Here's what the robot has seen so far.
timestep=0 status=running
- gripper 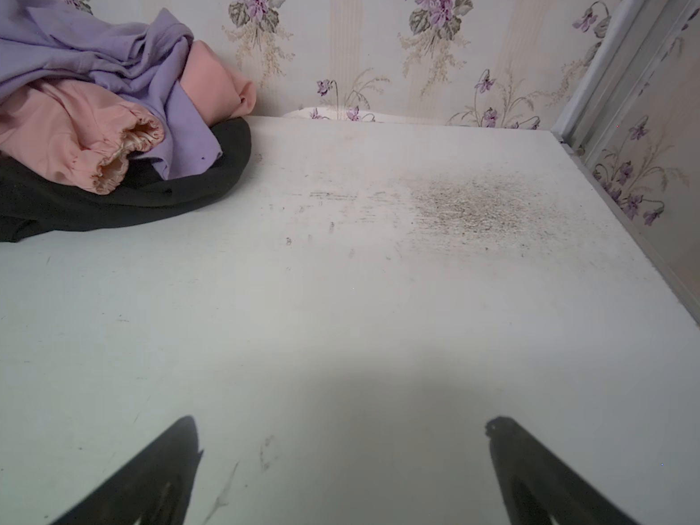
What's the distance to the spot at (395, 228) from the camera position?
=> About 26.5cm
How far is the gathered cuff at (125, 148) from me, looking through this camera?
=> About 23.2cm
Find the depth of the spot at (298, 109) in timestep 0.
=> About 42.4cm
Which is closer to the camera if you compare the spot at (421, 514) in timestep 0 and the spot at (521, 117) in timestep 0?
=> The spot at (421, 514) in timestep 0
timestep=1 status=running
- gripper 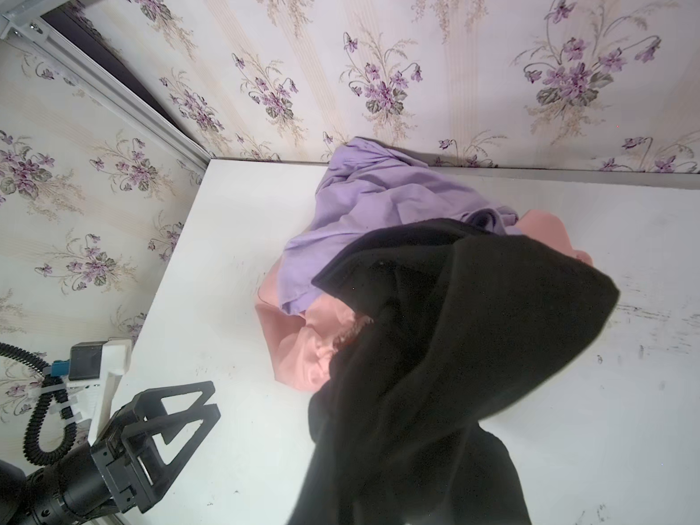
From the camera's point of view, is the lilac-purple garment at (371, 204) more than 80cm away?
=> No
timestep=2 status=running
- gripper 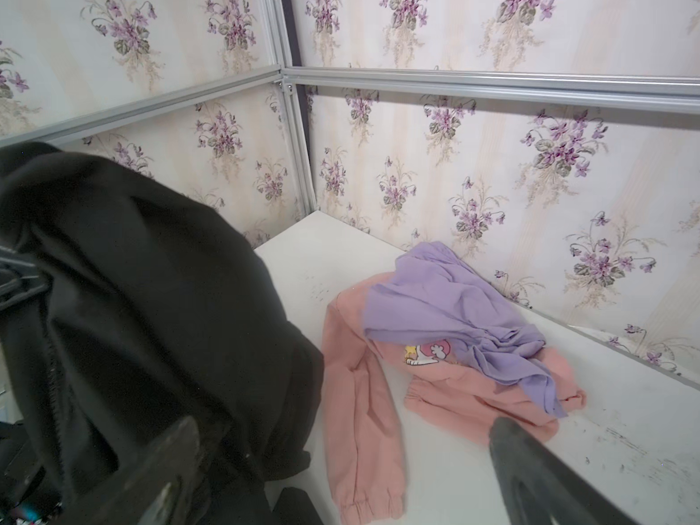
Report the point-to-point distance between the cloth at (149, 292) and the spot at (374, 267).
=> About 61.8cm
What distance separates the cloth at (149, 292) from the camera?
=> About 17.0cm
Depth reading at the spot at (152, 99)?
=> About 59.8cm
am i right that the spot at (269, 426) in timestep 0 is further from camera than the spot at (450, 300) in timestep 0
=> No
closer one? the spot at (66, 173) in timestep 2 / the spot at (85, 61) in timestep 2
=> The spot at (66, 173) in timestep 2
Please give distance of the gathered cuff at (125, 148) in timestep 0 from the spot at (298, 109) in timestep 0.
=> About 24.9cm
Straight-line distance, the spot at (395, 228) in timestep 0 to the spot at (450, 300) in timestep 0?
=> About 7.8cm
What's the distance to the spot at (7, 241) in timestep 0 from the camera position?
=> About 23.3cm
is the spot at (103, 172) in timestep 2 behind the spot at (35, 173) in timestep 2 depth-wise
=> Yes
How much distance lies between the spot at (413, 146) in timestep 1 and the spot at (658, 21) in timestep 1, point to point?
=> About 29.4cm
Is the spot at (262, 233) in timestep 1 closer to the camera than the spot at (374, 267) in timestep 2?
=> Yes
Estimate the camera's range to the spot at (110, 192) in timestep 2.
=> About 15.3cm
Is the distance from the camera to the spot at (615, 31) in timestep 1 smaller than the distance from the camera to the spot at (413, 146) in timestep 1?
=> Yes
